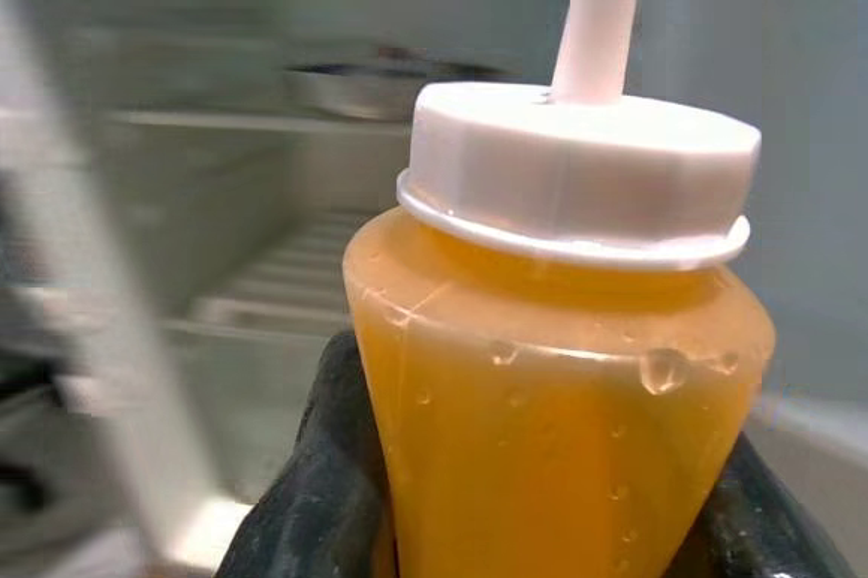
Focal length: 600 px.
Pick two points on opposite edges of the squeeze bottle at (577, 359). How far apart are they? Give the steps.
Real size ≈ 4.2 cm
Opposite edges: (368, 374), (772, 346)
Size in pixels = √((772 - 368)² + (374 - 346)²) = 405 px
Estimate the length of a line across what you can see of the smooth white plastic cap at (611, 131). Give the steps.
Real size ≈ 3.4 cm
Opposite edges: (417, 109), (757, 149)
Size in pixels = √((757 - 417)² + (149 - 109)²) = 342 px
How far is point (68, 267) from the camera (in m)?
0.451
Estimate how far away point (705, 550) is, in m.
0.061
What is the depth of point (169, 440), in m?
0.576
